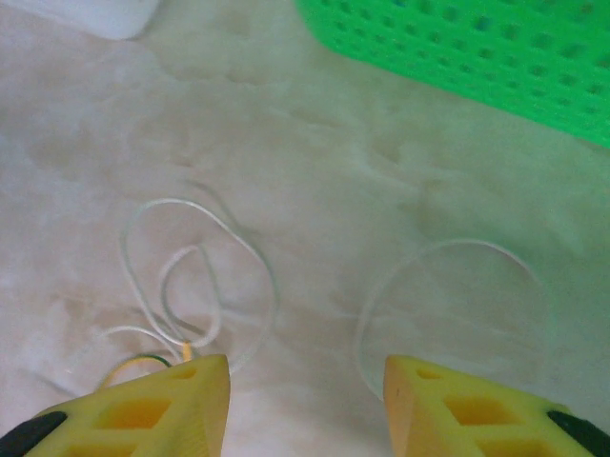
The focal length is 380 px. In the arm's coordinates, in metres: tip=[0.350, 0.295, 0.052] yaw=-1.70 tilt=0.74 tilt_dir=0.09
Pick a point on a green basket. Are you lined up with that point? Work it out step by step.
Green basket: at (528, 57)
Where the gripper would land, going straight down: (329, 362)
Error right in the image ≈ 0.060 m
Error up in the image ≈ 0.078 m
Image right, in the arm's axes = (cos(yaw), sin(yaw)) = (cos(-1.70), sin(-1.70)) = (-0.129, -0.992)
Image up, in the arm's axes = (-sin(yaw), cos(yaw)) = (0.992, -0.129)
Move = error right × image right + error up × image up = 0.060 × (-0.129, -0.992) + 0.078 × (0.992, -0.129) = (0.070, -0.070) m
Target = tip + move = (0.350, 0.295) + (0.070, -0.070) = (0.420, 0.225) m
Length of the move = √(0.070² + (-0.070)²) = 0.099 m
Lined up (within 0.02 m)? 0.099 ≥ 0.02, so no
